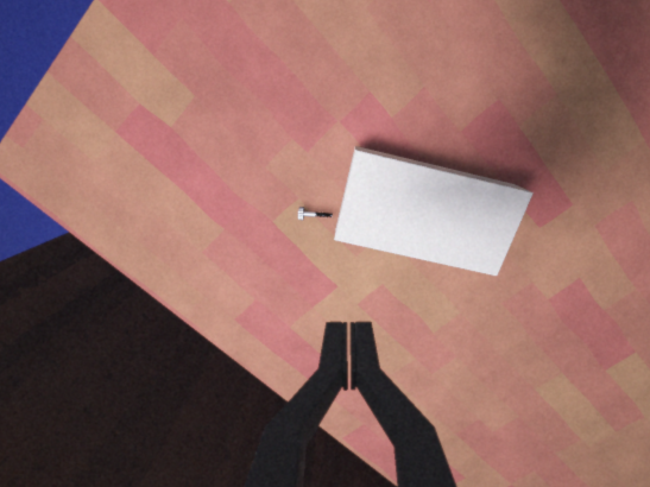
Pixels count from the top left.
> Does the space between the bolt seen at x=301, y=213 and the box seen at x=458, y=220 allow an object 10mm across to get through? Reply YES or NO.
NO.
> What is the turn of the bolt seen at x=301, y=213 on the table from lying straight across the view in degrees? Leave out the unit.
2
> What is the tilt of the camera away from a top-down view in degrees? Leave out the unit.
22
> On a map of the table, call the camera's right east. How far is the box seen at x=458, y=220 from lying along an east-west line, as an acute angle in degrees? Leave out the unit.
12
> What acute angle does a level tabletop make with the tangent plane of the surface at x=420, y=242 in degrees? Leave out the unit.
0
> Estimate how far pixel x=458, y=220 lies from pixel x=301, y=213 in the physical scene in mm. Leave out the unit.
159
